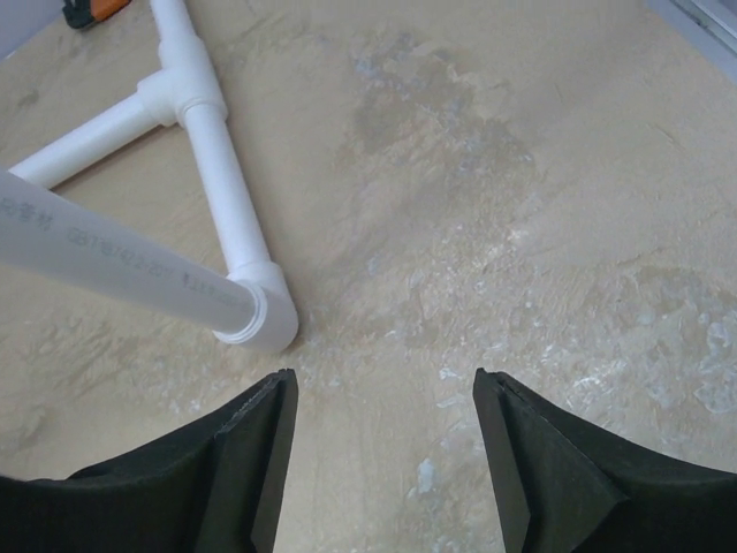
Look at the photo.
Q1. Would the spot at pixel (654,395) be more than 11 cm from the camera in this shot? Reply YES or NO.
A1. YES

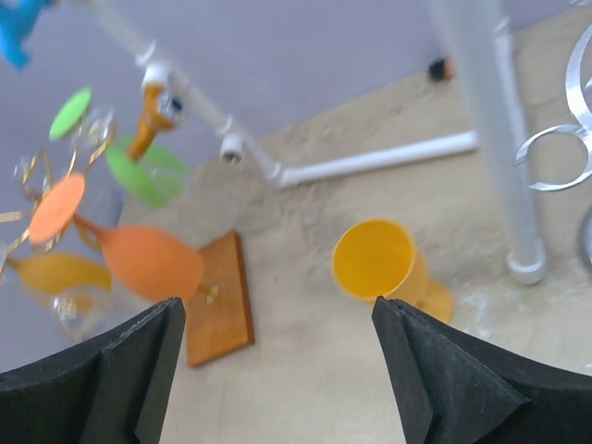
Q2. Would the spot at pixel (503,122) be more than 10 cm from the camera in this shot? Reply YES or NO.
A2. YES

